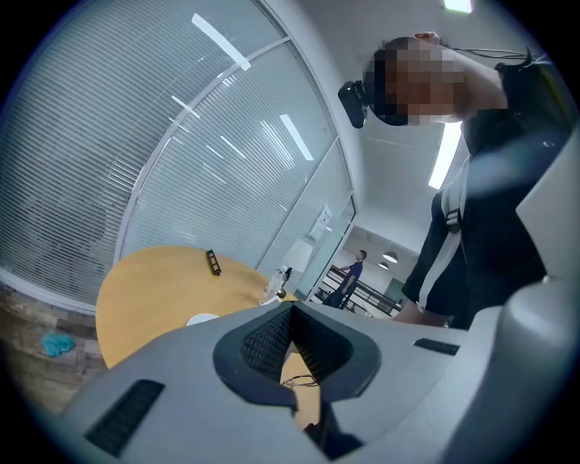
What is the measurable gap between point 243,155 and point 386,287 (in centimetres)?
583.8

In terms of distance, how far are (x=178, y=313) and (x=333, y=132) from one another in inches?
73.55

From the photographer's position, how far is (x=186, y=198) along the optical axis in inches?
25.81

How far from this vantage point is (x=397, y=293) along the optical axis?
4.126m

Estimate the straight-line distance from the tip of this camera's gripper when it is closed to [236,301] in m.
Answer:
0.562

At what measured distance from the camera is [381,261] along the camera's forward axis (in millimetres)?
4510

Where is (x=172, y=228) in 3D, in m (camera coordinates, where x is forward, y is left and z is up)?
(0.660, 0.688, 0.025)

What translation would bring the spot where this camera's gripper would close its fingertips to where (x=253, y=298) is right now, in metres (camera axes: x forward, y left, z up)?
(0.537, 0.193, -0.282)

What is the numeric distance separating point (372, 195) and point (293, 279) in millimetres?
2500

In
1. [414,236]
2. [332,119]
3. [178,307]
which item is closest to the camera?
[178,307]

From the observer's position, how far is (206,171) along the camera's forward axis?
0.676 metres

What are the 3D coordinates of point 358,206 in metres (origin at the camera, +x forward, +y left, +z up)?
(2.707, -1.470, 0.576)

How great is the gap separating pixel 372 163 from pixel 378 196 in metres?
0.880

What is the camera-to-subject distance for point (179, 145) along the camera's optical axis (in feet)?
1.697

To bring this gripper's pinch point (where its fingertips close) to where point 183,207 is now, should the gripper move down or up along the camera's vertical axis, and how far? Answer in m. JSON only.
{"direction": "up", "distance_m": 0.203}

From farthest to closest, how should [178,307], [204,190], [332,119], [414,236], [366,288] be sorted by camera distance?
[366,288], [414,236], [332,119], [204,190], [178,307]

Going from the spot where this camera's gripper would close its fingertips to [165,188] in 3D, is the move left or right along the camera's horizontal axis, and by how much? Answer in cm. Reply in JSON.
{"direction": "left", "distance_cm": 66.3}

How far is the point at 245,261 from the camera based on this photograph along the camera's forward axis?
116.7 cm

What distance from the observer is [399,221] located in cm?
256.4

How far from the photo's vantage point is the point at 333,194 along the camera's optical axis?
181.0 cm

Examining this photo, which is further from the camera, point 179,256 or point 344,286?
point 344,286

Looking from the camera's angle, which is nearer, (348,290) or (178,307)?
(178,307)

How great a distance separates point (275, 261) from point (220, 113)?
53.37 inches

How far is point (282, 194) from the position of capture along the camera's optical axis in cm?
116.0

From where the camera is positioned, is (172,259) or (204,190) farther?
(204,190)

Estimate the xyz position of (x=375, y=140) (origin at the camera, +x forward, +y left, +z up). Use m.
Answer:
(1.632, -1.305, 1.416)

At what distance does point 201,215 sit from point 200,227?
0.078 meters
